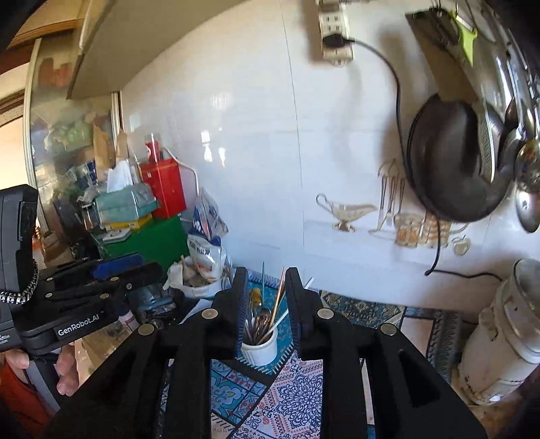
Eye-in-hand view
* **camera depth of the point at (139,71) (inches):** 22.3
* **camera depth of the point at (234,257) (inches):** 26.4
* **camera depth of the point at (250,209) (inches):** 21.7
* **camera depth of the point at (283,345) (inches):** 17.7
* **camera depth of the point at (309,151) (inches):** 16.0
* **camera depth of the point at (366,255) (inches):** 16.8
